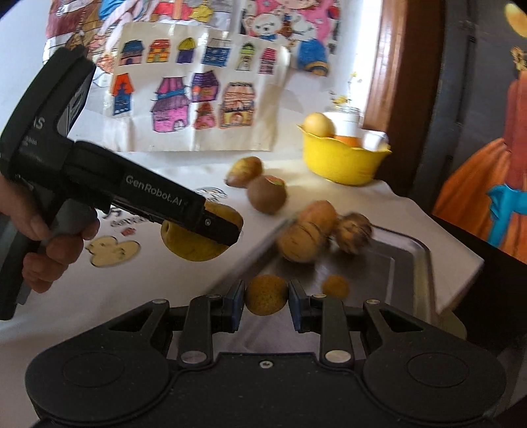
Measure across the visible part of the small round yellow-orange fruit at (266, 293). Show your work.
Real size: about 2.5 cm
Endpoints: (266, 274), (266, 315)
Apparent size = 315 - 274 = 41 px
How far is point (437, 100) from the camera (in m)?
0.533
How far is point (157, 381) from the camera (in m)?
0.043
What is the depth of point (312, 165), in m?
0.515
